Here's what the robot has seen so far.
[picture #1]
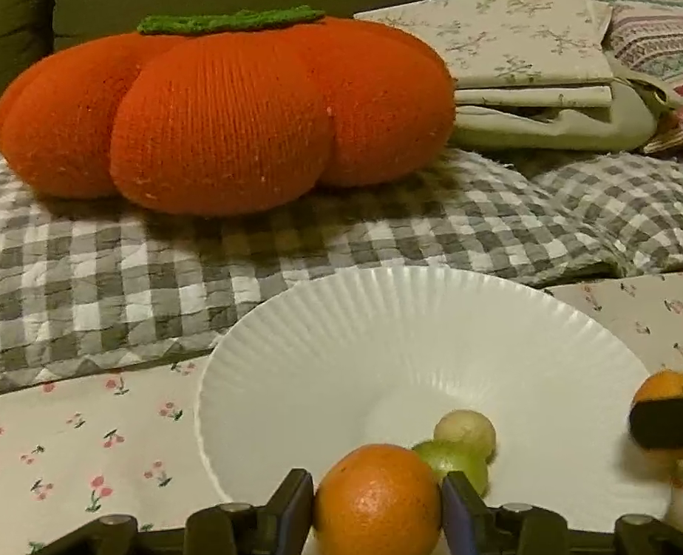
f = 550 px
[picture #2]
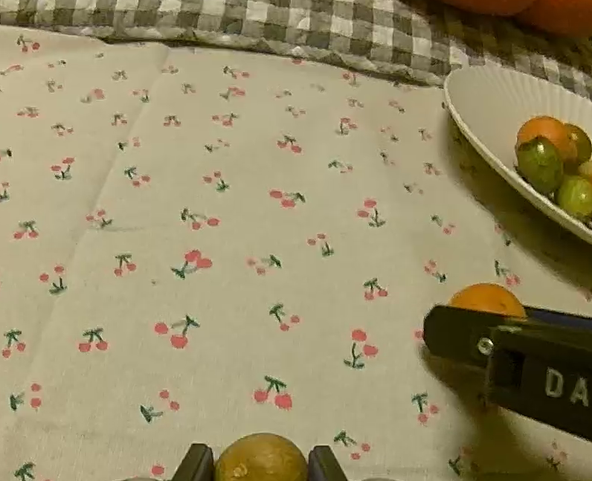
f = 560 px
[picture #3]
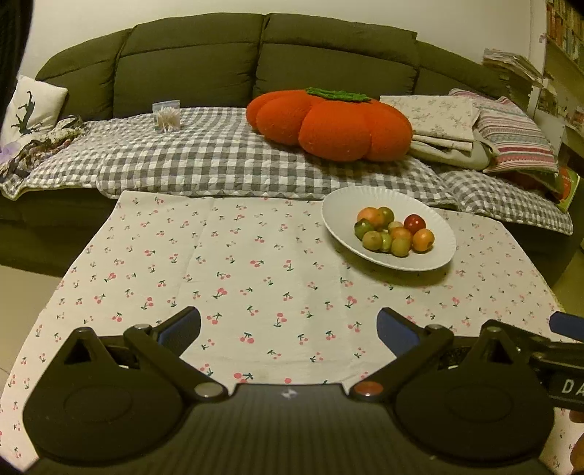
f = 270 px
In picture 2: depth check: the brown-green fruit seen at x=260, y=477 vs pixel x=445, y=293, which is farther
pixel x=445, y=293

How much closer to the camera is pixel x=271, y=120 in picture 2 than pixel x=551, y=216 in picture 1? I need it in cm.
8.6 cm

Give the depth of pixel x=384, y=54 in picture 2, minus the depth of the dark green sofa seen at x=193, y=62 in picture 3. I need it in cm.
-38.7 cm

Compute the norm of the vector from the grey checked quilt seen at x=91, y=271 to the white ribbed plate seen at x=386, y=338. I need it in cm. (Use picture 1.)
17.4 cm

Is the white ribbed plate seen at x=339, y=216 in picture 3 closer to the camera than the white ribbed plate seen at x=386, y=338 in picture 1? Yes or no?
no

